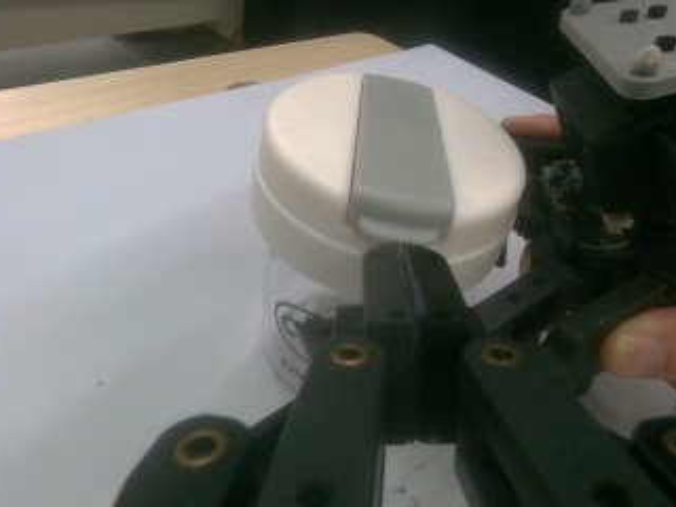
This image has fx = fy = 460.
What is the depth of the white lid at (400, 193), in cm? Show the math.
Real size ≈ 7.1 cm
Edges: (255, 164), (514, 216)
Apparent size = √((514 − 255)² + (216 − 164)²) = 264 px
Distance from the camera = focal length × real size ÷ apparent size = 460 × 7.1 ÷ 264 = 12.4 cm
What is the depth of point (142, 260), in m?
0.24
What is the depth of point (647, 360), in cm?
11.3
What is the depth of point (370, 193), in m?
0.10
